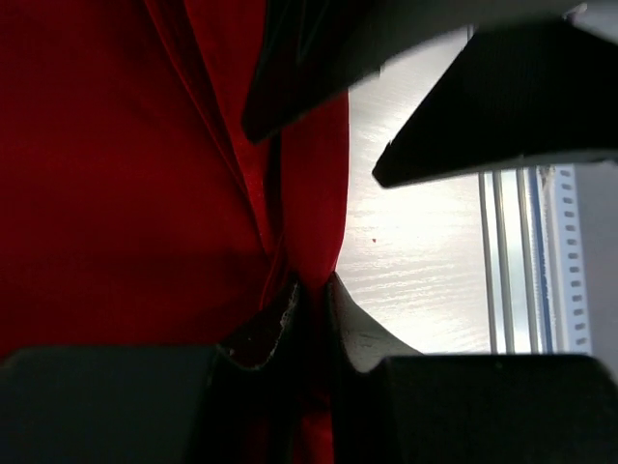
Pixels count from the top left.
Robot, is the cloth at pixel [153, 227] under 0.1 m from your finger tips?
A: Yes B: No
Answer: A
